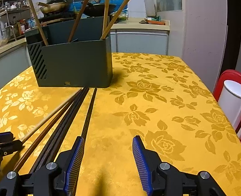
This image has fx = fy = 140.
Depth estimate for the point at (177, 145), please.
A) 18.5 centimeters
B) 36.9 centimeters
A
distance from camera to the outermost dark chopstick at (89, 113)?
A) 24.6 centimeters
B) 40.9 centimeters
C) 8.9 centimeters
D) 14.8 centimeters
A
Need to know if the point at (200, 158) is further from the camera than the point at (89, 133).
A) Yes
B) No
B
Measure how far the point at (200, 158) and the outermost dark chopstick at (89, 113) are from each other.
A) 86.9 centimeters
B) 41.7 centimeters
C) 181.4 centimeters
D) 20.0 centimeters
D
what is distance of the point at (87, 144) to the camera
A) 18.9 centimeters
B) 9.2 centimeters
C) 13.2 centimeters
A
